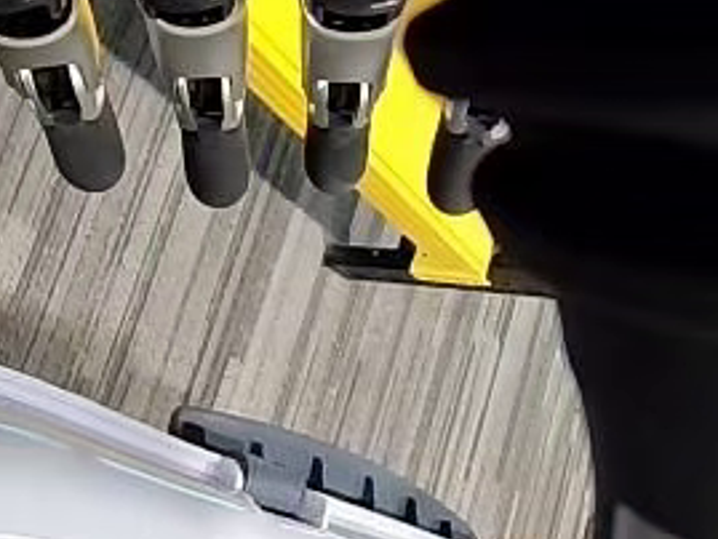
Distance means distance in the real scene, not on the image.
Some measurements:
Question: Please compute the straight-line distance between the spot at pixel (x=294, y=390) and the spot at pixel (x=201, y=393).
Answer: It comes to 12.4 cm.

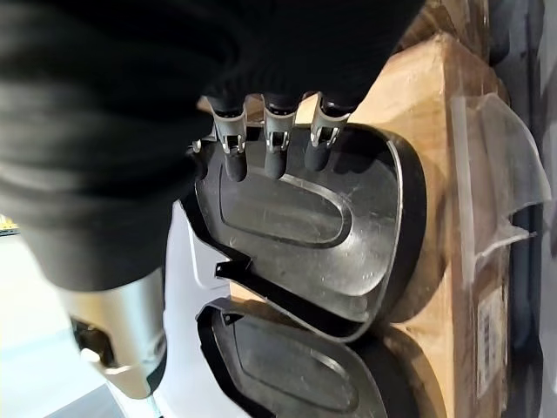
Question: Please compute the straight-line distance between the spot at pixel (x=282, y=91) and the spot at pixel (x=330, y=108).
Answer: It comes to 4.8 cm.

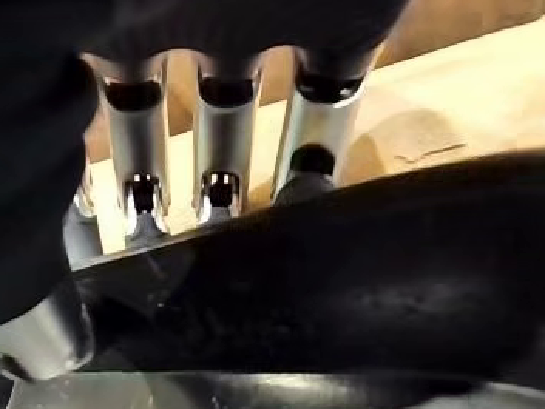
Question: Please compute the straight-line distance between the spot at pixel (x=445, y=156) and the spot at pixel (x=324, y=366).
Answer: It comes to 8.5 cm.

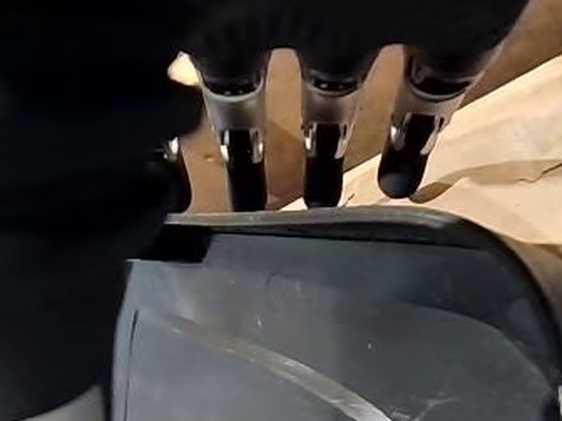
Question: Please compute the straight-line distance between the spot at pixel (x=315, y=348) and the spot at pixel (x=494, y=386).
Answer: It comes to 5.4 cm.

